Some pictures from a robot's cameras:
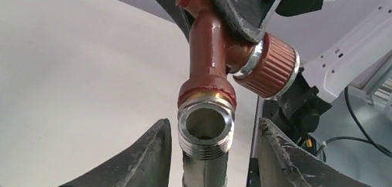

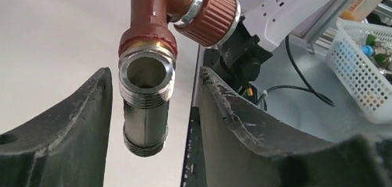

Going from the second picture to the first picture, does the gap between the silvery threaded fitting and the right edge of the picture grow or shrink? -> Shrink.
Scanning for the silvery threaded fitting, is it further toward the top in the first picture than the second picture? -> No.
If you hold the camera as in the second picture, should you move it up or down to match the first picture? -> Up.
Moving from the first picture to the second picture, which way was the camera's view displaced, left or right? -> Right.
